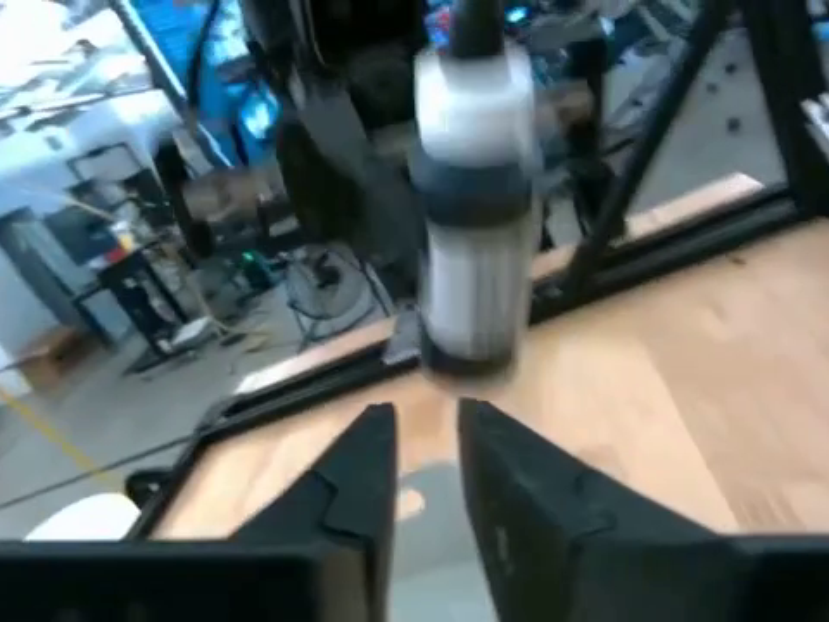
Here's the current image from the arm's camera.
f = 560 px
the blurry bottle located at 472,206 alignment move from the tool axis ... Right: 0.6 inches, up: 1.3 inches.
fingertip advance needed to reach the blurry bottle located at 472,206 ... 1.6 inches.
